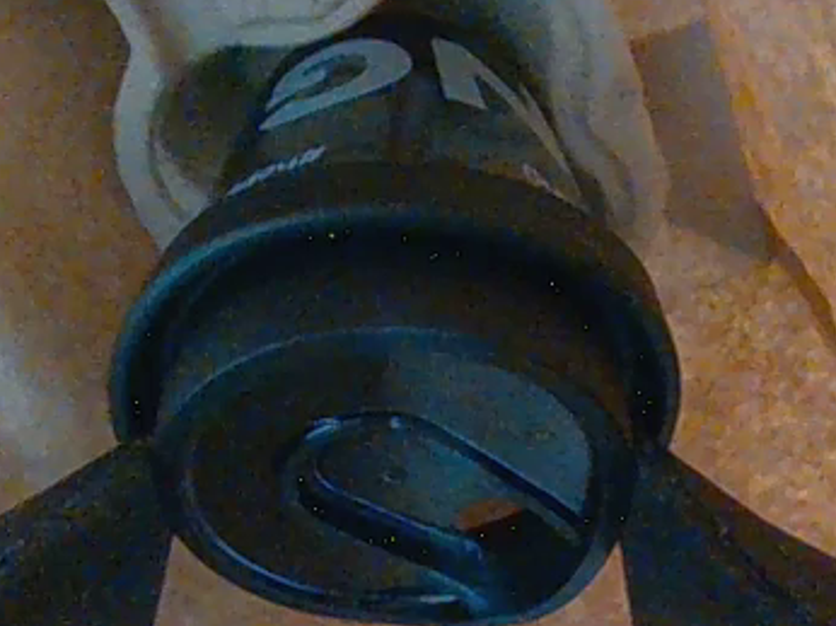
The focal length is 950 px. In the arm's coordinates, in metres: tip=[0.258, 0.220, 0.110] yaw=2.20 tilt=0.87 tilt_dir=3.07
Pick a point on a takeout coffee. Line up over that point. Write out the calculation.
Takeout coffee: pixel (402, 407)
Going straight down, the gripper lands at: (395, 447)
Error right in the image ≈ -0.011 m
Error up in the image ≈ 0.014 m
Image right, in the arm's axes = (cos(yaw), sin(yaw)) = (cos(2.20), sin(2.20)) = (-0.589, 0.808)
Image up, in the arm's axes = (-sin(yaw), cos(yaw)) = (-0.808, -0.589)
Move = error right × image right + error up × image up = -0.011 × (-0.589, 0.808) + 0.014 × (-0.808, -0.589) = (-0.005, -0.017) m
New position = tip + move = (0.258, 0.220) + (-0.005, -0.017) = (0.253, 0.203) m
Distance to move = √((-0.005)² + (-0.017)²) = 0.018 m
Lined up before the move (within 0.02 m)? 0.018 < 0.02, so yes
